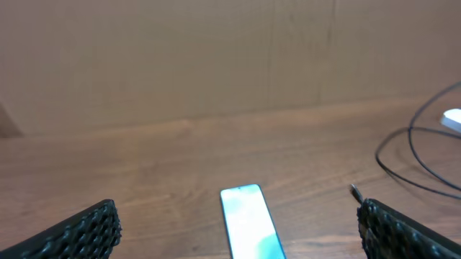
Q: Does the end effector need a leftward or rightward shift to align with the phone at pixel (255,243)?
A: Right, that's it.
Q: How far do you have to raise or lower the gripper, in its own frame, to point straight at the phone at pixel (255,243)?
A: You'd move 23.5 cm down.
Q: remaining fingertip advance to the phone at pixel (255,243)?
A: Estimated 16.8 cm.
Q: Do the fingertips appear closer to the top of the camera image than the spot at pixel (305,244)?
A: Yes.
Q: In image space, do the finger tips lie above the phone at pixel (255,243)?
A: Yes.
